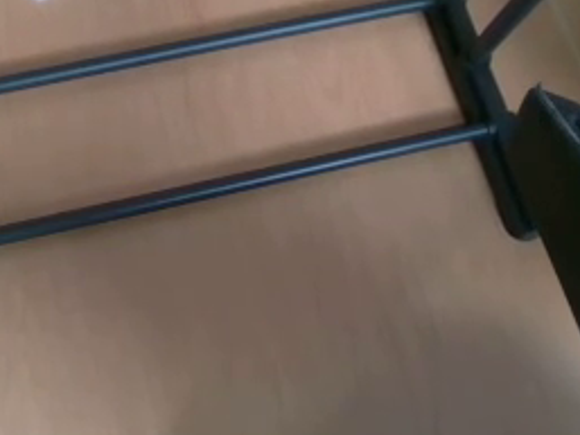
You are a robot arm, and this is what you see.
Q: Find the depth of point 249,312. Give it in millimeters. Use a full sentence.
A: In camera coordinates, point 249,312 has a depth of 769 millimeters.
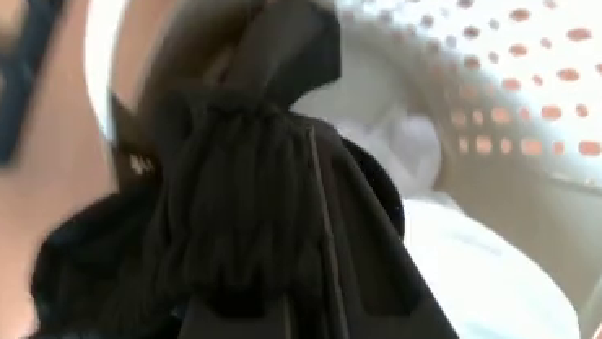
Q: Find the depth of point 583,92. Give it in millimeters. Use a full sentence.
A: In camera coordinates, point 583,92 has a depth of 453 millimeters.
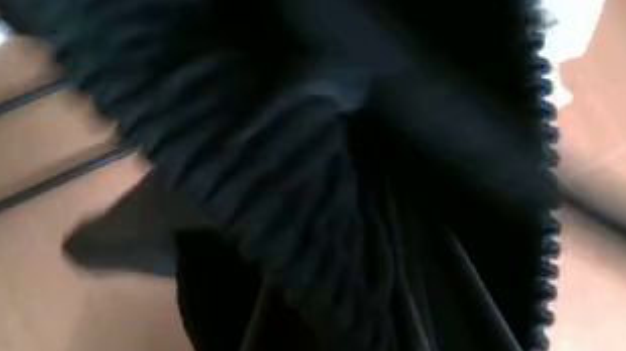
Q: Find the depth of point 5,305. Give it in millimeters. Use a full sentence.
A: In camera coordinates, point 5,305 has a depth of 1191 millimeters.
